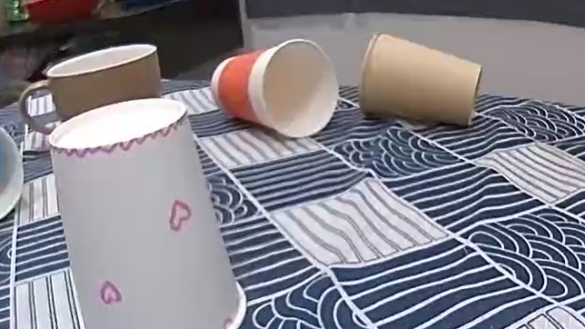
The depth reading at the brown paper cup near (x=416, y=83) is 41.2 centimetres.
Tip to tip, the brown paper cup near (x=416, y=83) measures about 9.0 centimetres.
